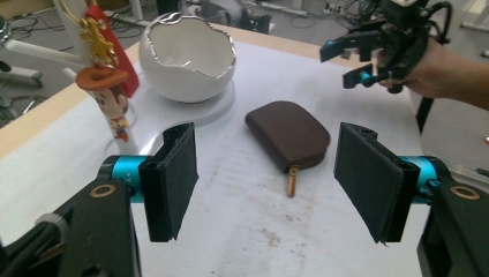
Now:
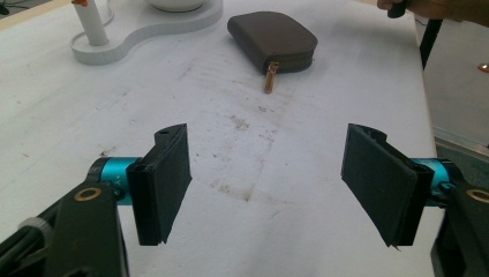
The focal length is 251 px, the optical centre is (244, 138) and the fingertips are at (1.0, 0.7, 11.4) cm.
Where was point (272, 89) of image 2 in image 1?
[295, 192]
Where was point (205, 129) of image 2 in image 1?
[242, 249]
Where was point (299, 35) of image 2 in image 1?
[313, 131]
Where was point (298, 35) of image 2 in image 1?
[312, 131]
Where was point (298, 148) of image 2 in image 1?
[328, 263]
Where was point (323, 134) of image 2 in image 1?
[347, 243]
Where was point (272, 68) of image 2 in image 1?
[294, 171]
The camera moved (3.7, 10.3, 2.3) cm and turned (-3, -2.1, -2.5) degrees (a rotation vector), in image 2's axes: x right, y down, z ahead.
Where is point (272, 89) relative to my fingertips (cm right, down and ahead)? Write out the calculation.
In image 1: (295, 192)
Lens distortion: small
Without the rotation = (295, 192) rotated by (3, 2.1, 2.5) degrees = (302, 181)
Parallax in y = 181 - 89 = 92 px
Pixels from centre = 181 - 138 = 43 px
Depth = (focal length · move down - pixels from centre · move ahead) / parallax = (251 · 10.3 - 43 · 2.3) / 92 = (2585.3 - 98.9) / 92 = 2486.4 / 92 = 27.0 cm
Right of the camera = (x - centre x) · depth / focal length = (272 - 244) · 27.0 / 251 = 3.0 cm
Down from the camera = (y - centre y) · depth / focal length = (89 - 138) · 27.0 / 251 = -5.3 cm
From the fingertips = (right, down, depth) - fingertips = (3.0, -5.3, 27.0) - (1.0, 0.7, 11.4) = (2.0, -6.0, 15.6) cm
Between the fingers? no
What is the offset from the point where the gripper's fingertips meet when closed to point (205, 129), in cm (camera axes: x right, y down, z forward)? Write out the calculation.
In image 1: (242, 249)
Lens distortion: small
Without the rotation = (242, 249) rotated by (3, 2.1, 2.5) degrees = (247, 234)
Parallax in y = 234 - 129 = 105 px
Pixels from centre = 234 - 138 = 96 px
Depth = (focal length · move down - pixels from centre · move ahead) / parallax = (251 · 10.3 - 96 · 2.3) / 105 = (2585.3 - 220.8) / 105 = 2364.5 / 105 = 22.5 cm
Right of the camera = (x - centre x) · depth / focal length = (205 - 244) · 22.5 / 251 = -3.5 cm
Down from the camera = (y - centre y) · depth / focal length = (129 - 138) · 22.5 / 251 = -0.8 cm
From the fingertips = (right, down, depth) - fingertips = (-3.5, -0.8, 22.5) - (1.0, 0.7, 11.4) = (-4.5, -1.5, 11.1) cm
Between the fingers? no
